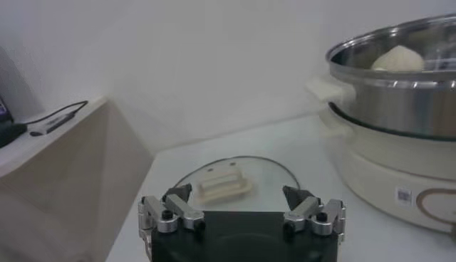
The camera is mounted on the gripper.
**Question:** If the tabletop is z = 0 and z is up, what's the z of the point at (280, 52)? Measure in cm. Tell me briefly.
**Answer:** It's 18.8 cm up.

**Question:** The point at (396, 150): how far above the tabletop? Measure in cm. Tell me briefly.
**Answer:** Its height is 12.4 cm.

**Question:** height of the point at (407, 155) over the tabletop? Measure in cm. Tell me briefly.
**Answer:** It's 12.0 cm up.

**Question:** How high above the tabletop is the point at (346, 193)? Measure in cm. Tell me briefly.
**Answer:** It's 0.0 cm up.

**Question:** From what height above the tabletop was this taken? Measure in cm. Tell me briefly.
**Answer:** The camera is at 32.2 cm.

